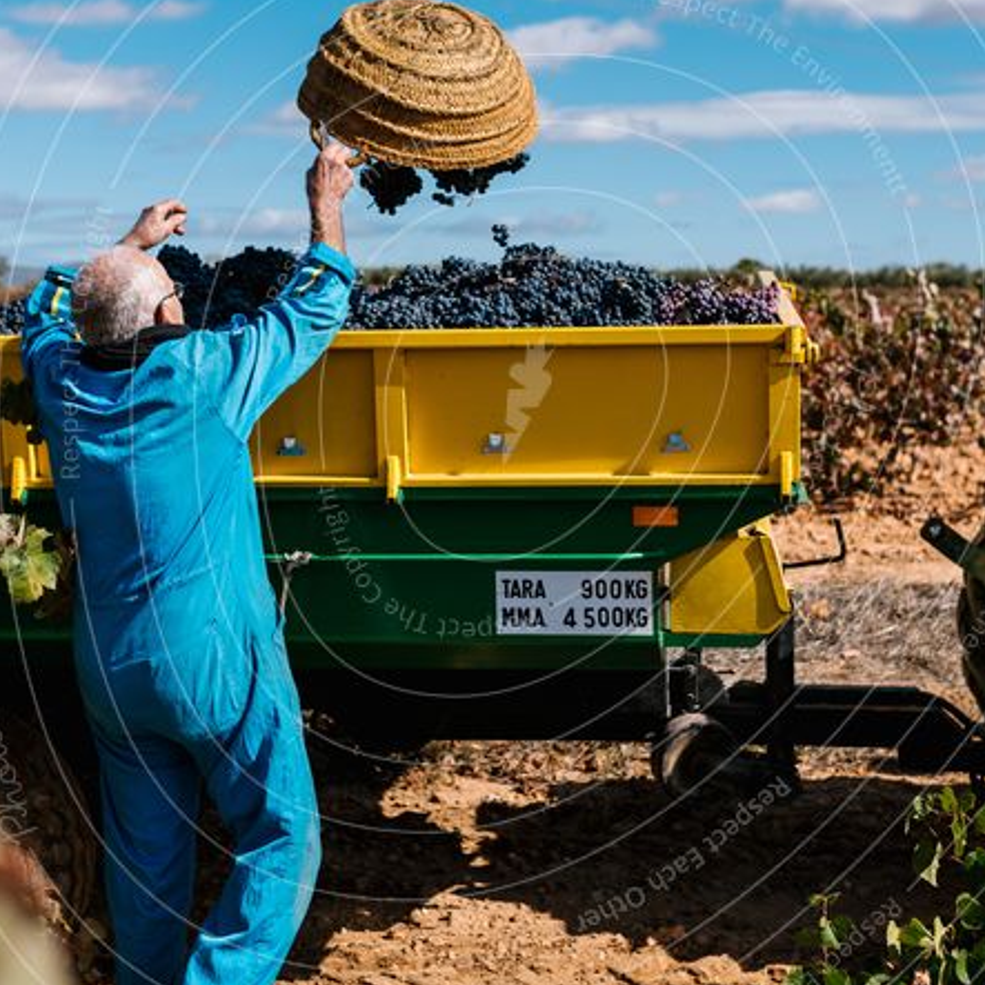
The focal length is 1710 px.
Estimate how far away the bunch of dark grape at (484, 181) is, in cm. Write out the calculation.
Endpoints: (434, 183), (530, 161)
Real span ≈ 30.1 cm
Apparent span = sqrt((530 - 434)^2 + (183 - 161)^2) = 98 px
Distance = focal length * real span / apparent span = 1710 * 30.1 / 98 = 525.2 cm
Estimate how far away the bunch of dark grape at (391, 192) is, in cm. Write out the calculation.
Endpoints: (359, 185), (423, 185)
Real span ≈ 19.7 cm
Apparent span = 423 - 359 = 64 px
Distance = focal length * real span / apparent span = 1710 * 19.7 / 64 = 526.4 cm
